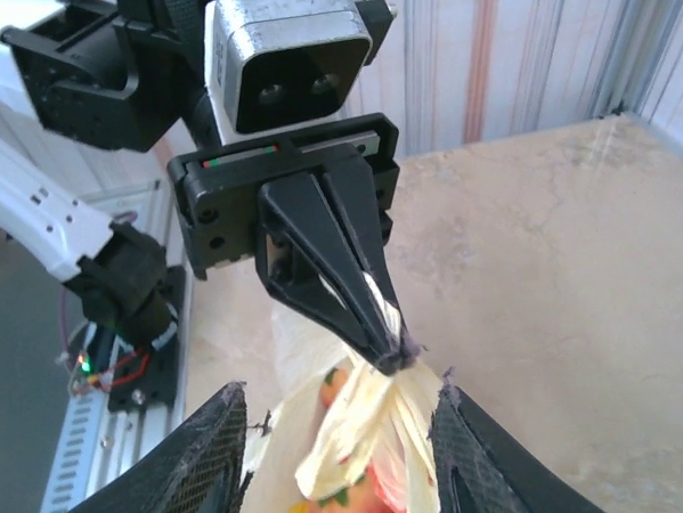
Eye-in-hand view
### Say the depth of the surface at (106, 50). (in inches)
9.4 inches

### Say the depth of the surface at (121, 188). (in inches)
29.5 inches

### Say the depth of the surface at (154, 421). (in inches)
18.1 inches

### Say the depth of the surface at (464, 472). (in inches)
3.1 inches

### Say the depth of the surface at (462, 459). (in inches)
3.1 inches

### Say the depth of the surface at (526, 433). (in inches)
16.1 inches

